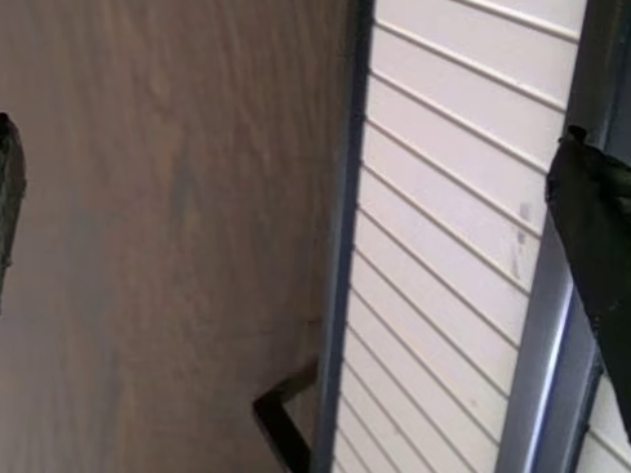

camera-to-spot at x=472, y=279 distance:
0.305 metres.
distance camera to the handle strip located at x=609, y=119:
0.220 metres.
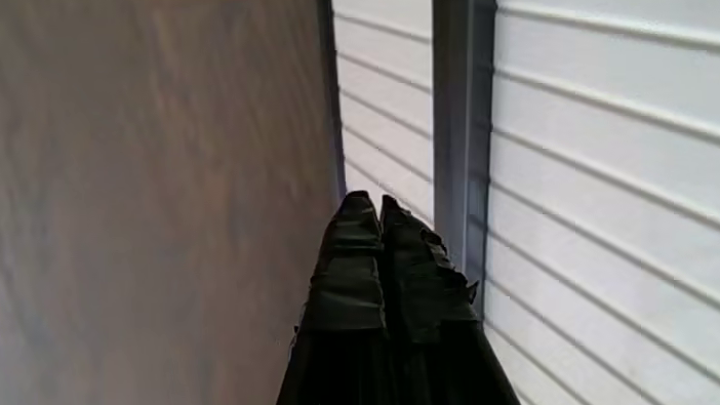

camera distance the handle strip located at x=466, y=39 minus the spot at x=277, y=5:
-0.238 metres.
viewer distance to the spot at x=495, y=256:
0.265 metres.
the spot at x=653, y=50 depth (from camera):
0.179 metres.
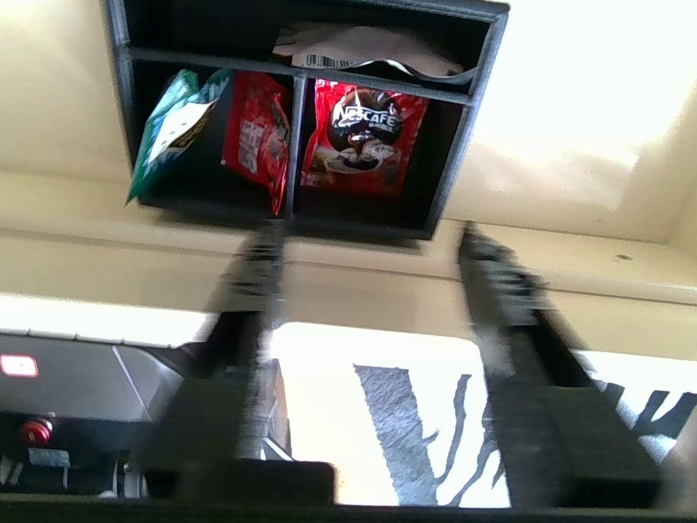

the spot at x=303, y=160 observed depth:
0.279 metres.
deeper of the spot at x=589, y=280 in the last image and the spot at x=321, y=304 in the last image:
The spot at x=589, y=280 in the last image.
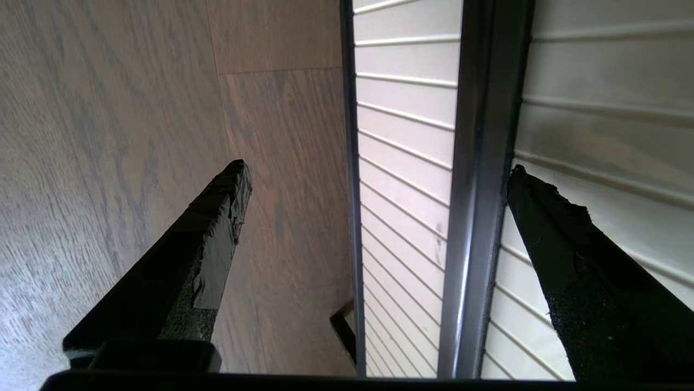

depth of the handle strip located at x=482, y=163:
0.142 metres.
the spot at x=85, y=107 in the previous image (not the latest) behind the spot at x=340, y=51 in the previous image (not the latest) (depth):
0.064 metres.
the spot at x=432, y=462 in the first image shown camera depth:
0.352 metres.
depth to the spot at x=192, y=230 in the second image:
0.504 metres.
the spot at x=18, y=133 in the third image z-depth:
0.293 metres.
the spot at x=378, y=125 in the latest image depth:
0.240 metres.
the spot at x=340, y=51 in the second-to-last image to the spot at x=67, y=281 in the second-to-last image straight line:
0.177 metres.
